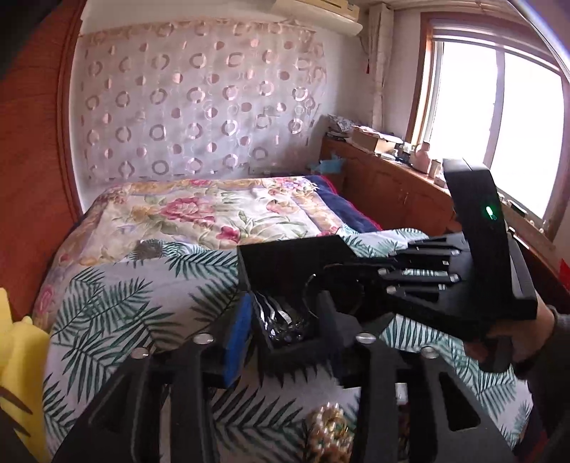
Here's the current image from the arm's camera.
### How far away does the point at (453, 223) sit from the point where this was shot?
Somewhere near 40.7 in.

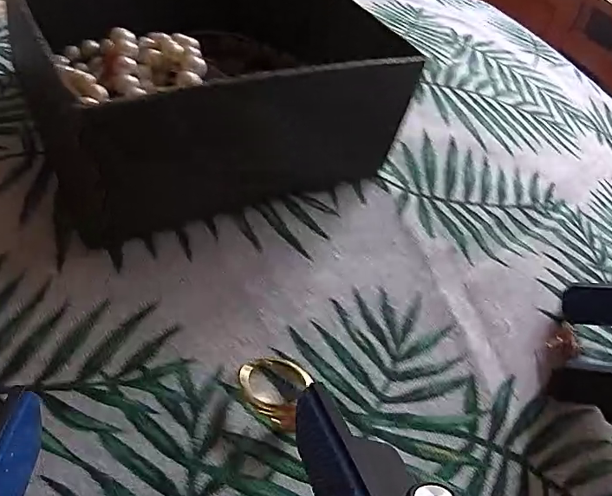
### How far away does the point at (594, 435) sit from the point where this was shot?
Somewhere near 6.6 in.

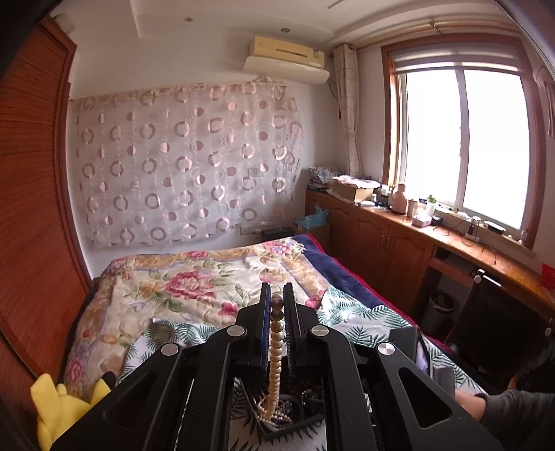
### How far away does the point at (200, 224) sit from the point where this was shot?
Somewhere near 78.8 in.

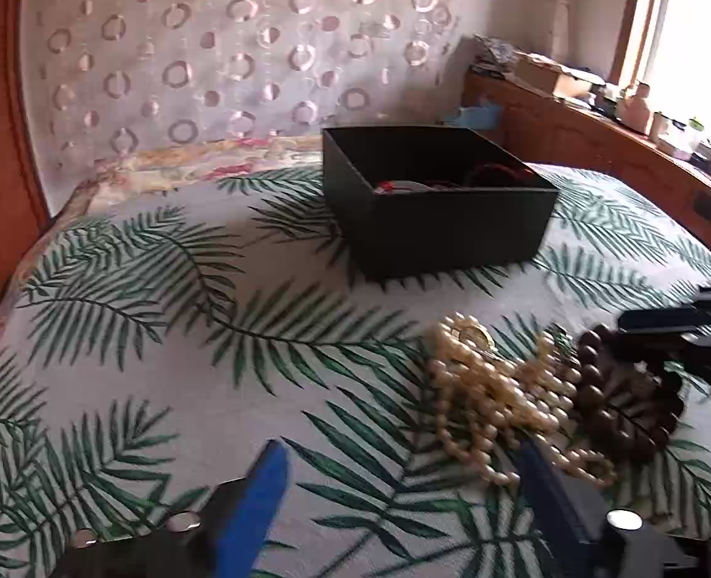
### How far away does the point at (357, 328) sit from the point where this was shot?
Somewhere near 7.7 in.

